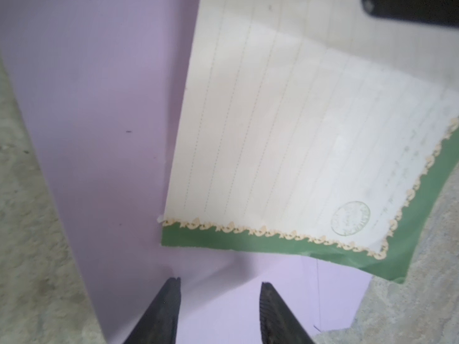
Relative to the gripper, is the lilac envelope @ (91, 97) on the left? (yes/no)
Yes.

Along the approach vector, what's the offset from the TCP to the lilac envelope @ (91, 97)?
1.6 cm.

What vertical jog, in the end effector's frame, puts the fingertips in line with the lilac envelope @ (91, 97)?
Up: 7.5 cm.

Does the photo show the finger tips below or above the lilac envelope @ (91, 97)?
Below.

